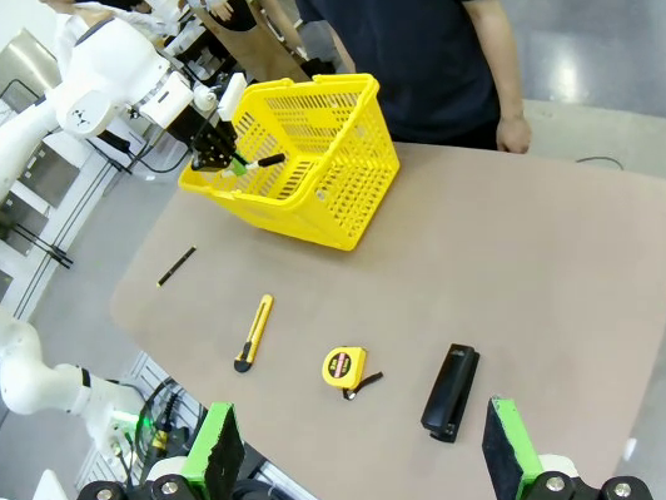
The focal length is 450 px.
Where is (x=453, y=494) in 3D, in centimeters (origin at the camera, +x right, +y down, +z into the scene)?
(14.1, 28.9, 47.4)

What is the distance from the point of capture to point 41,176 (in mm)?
3611

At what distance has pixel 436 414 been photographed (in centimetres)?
49.2

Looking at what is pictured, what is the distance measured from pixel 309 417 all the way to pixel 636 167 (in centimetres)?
159.1

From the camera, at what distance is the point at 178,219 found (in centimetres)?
114.3

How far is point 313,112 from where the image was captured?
822 mm

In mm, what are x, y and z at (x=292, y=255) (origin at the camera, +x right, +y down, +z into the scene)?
(-75, 9, 834)

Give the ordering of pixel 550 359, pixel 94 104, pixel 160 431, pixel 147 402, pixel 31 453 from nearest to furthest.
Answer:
pixel 550 359 < pixel 94 104 < pixel 160 431 < pixel 147 402 < pixel 31 453

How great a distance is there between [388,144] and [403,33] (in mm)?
248

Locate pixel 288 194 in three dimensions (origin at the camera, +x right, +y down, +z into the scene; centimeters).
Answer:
(-9.1, -11.3, 92.7)

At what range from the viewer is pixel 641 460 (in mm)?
980

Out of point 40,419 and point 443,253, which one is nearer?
point 443,253

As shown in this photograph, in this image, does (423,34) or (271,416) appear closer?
(271,416)

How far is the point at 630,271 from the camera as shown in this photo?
495 mm

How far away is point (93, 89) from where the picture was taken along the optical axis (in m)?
0.549

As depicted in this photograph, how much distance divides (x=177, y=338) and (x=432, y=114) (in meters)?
0.712

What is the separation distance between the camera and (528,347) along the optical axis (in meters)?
0.521

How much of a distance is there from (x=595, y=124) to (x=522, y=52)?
698mm

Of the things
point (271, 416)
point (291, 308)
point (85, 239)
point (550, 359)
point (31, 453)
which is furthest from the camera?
point (85, 239)

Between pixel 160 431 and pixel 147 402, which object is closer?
pixel 160 431

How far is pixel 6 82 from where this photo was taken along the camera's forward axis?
9.827ft

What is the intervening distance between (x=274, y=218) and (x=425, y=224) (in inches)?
9.65

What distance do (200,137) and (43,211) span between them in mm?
3981
